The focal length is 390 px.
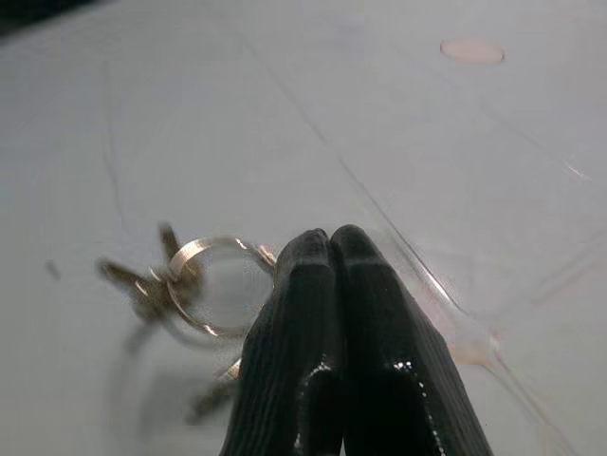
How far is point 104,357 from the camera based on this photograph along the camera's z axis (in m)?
0.14

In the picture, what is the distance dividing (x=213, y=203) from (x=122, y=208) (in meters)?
0.04

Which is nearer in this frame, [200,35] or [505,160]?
[505,160]

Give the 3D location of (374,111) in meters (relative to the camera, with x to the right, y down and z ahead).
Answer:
(0.048, -0.074, 0.251)

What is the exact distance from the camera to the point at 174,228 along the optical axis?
17.5 centimetres

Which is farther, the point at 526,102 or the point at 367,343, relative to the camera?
the point at 526,102

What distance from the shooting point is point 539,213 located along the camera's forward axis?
182 mm

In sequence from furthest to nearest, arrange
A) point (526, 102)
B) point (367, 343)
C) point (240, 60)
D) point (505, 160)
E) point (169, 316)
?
point (240, 60) → point (526, 102) → point (505, 160) → point (169, 316) → point (367, 343)

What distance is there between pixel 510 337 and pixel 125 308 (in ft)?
0.47

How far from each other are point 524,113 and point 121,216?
0.25 m

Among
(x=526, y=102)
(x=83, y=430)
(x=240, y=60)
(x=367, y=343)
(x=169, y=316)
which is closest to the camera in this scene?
(x=367, y=343)

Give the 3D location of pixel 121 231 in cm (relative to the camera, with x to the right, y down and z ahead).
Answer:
(-8.2, 0.3, 17.6)

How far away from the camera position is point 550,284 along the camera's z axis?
0.503 ft

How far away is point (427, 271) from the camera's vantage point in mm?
159

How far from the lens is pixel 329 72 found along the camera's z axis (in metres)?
0.29

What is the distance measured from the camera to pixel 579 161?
0.685 feet

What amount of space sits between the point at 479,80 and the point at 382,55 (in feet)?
0.27

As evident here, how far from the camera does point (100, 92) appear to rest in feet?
0.92

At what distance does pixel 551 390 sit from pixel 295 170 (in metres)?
0.14

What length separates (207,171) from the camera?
0.683 ft

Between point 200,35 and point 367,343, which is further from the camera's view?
point 200,35

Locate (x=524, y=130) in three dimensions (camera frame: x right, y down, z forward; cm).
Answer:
(13.6, -5.7, 23.2)

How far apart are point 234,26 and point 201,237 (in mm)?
294
